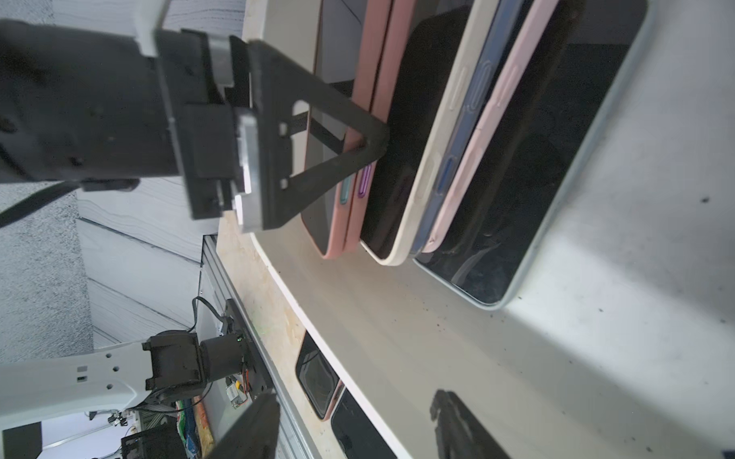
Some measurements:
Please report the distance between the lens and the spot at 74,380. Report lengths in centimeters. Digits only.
27.4
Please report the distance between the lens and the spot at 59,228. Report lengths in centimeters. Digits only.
45.2
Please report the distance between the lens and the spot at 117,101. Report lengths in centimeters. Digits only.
10.0
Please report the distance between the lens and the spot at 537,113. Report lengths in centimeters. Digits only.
14.2
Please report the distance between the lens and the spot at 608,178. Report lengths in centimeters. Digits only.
12.9
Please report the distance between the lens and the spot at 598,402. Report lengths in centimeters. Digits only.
13.3
